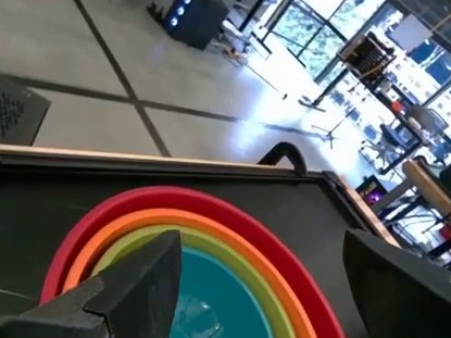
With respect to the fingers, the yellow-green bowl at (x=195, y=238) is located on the left.
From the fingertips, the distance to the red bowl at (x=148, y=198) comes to 196 millimeters.
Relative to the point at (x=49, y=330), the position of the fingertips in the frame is higher.
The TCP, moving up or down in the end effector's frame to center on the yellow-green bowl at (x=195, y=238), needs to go 99 millimeters down.
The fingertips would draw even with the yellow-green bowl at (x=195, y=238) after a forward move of 190 millimeters.
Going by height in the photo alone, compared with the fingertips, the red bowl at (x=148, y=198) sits higher.
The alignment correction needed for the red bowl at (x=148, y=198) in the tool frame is 79 millimeters left and 53 millimeters down.
